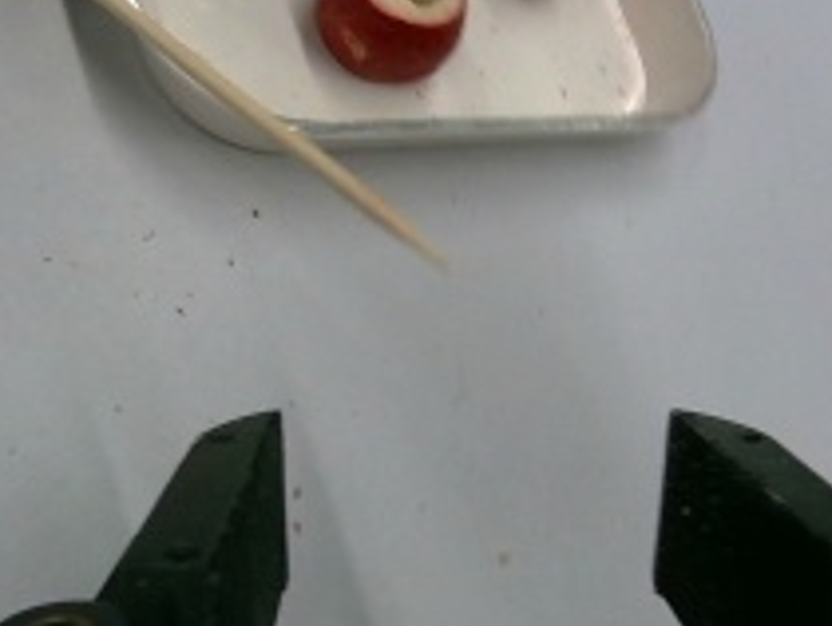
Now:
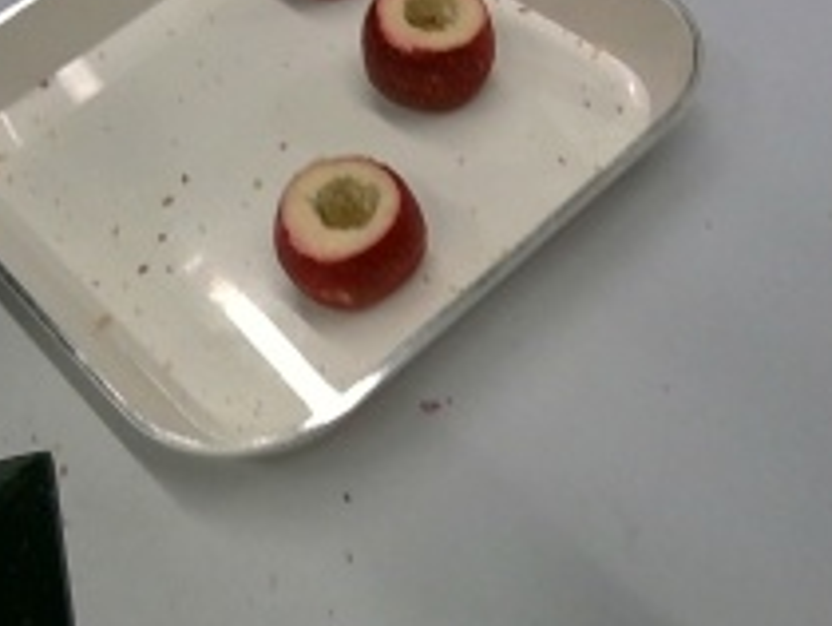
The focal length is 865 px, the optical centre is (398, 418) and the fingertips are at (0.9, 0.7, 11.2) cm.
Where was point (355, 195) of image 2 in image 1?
out of view
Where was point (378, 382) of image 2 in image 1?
[334, 139]
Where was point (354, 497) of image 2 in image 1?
[262, 217]
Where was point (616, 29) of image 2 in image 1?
[652, 33]
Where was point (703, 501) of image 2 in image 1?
[521, 406]
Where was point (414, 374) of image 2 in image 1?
[367, 158]
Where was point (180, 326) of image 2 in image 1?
out of view
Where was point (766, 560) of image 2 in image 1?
[541, 474]
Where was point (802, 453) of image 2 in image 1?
[602, 419]
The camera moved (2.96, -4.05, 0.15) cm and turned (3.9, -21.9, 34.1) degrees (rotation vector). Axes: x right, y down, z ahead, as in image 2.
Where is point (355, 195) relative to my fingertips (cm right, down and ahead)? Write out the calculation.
In image 1: out of view, so can't triangulate
Depth by eye ≈ 17.7 cm
Right of the camera = (x − centre x) × depth / focal length = (355 − 398) × 17.7 / 865 = -0.9 cm
Down from the camera = (y − centre y) × depth / focal length = (195 − 418) × 17.7 / 865 = -4.6 cm
Offset = (right, down, depth) − fingertips = (-0.9, -4.6, 17.7) − (0.9, 0.7, 11.2) = (-1.8, -5.3, 6.5) cm
Would closing now pinch that exact spot? no
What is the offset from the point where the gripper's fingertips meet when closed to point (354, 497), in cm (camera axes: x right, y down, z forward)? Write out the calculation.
In image 1: (262, 217)
Lens distortion: small
Corrected for the turn = (262, 217) rotated by (-3.9, 21.9, -34.1) degrees = (505, 290)
Disparity in y = 290 − 497 = -207 px
Pixels from centre = 290 − 418 = -128 px
Depth = (focal length × move down − pixels from centre × move ahead) / disparity = (865 × (-4.05) − (-128) × 0.15) / (-207) = (-3503.25 − (-19.2)) / (-207) = -3484.05 / (-207) = 16.8 cm
Right of the camera = (x − centre x) × depth / focal length = (354 − 398) × 16.8 / 865 = -0.9 cm
Down from the camera = (y − centre y) × depth / focal length = (497 − 418) × 16.8 / 865 = 1.5 cm
Offset = (right, down, depth) − fingertips = (-0.9, 1.5, 16.8) − (0.9, 0.7, 11.2) = (-1.8, 0.8, 5.6) cm
Would closing now pinch that exact spot? no
